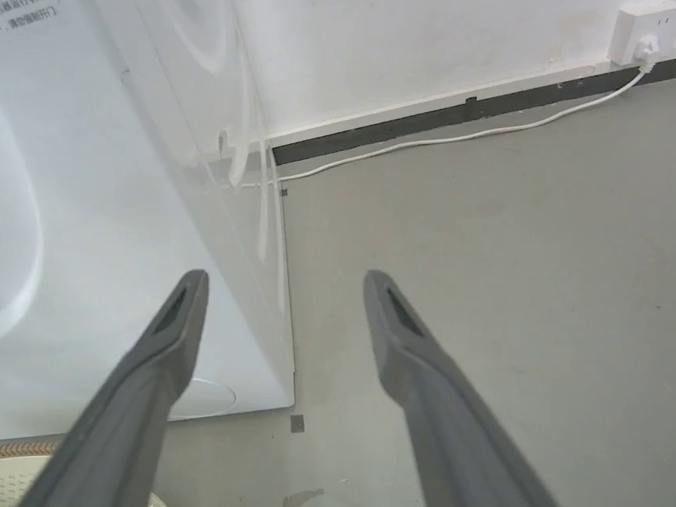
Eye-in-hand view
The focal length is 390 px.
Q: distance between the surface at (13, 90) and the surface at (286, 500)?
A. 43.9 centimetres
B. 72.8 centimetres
A
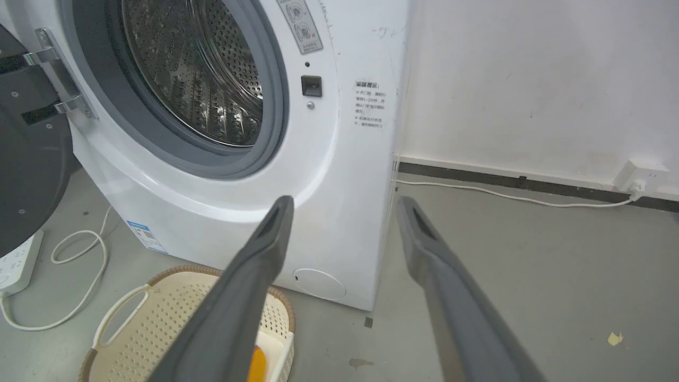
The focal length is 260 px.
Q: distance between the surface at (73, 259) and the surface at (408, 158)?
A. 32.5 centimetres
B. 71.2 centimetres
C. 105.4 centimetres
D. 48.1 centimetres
C
